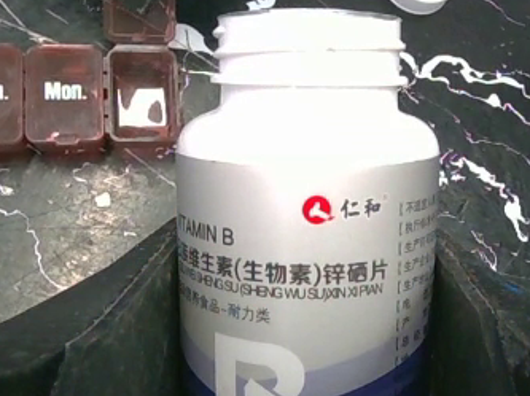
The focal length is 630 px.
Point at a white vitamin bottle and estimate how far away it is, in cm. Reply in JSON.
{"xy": [311, 178], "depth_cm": 9.8}
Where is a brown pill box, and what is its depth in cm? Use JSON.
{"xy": [62, 99], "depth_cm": 23.3}
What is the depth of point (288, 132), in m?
0.100
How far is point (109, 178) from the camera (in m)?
0.253
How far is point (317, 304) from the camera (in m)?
0.100
